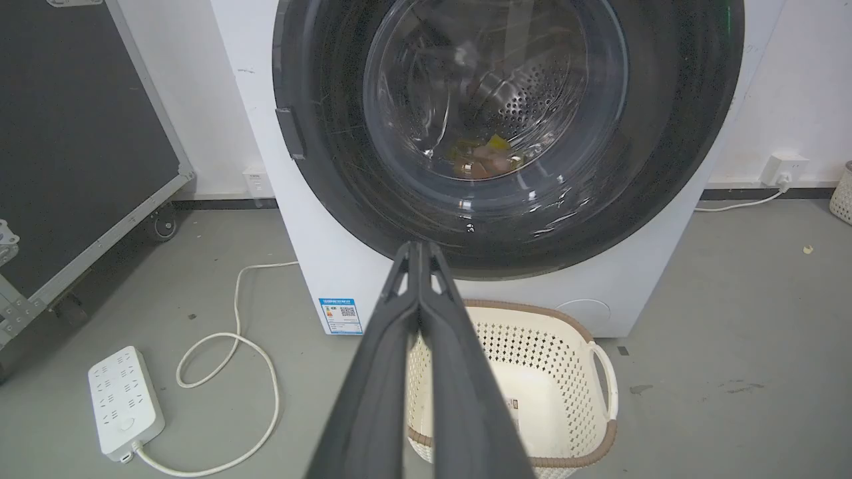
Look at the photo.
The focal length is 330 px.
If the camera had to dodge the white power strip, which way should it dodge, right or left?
Right.
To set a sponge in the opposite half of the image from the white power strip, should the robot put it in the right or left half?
Right.
